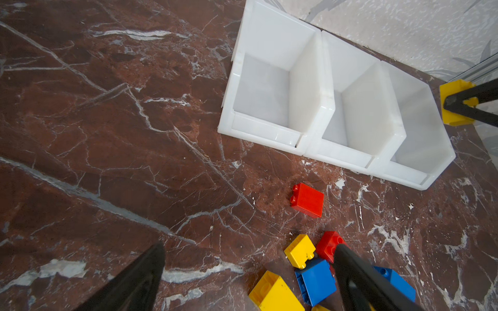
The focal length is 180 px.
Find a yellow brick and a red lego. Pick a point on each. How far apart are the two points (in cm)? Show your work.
Yellow brick: at (299, 251), depth ≈ 20.7 cm
Red lego: at (306, 200), depth ≈ 23.4 cm
Offset across the image ≈ 5.3 cm
Depth offset = 23.4 - 20.7 = 2.7 cm
Distance = sqrt(offset across the image^2 + depth offset^2) = sqrt(5.3^2 + 2.7^2) = 5.9 cm
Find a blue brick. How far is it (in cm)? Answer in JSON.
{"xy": [395, 277], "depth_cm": 21.8}
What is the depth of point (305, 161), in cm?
27.6
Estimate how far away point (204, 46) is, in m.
0.289
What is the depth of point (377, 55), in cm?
47.7
